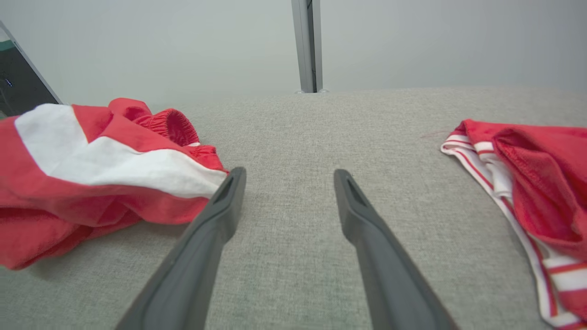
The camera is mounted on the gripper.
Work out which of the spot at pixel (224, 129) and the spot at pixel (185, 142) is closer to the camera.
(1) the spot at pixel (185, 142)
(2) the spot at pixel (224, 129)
1
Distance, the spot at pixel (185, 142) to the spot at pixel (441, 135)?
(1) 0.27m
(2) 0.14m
1
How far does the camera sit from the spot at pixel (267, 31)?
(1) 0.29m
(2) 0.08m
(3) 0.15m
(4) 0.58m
4
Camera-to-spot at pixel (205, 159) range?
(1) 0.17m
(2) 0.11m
1
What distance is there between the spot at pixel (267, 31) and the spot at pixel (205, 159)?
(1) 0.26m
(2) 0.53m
2
